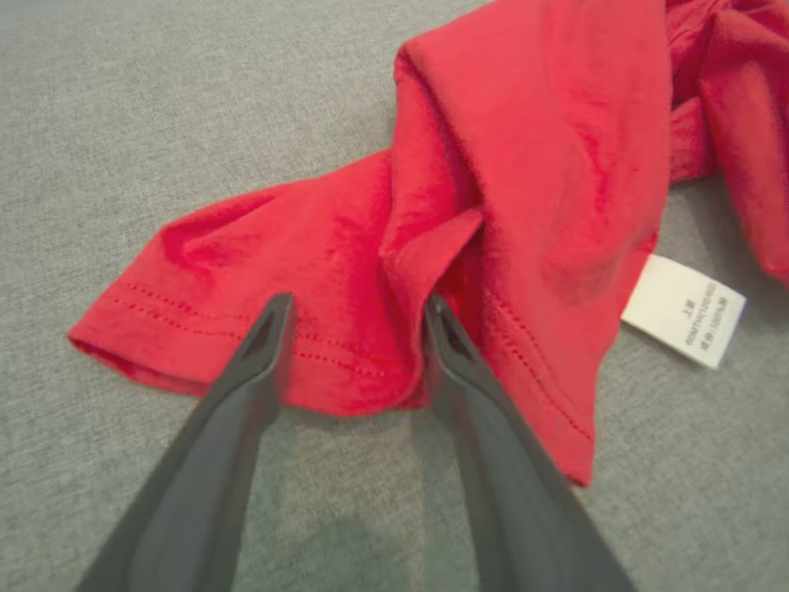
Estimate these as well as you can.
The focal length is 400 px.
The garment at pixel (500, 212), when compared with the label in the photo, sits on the left.
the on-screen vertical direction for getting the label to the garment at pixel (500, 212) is up
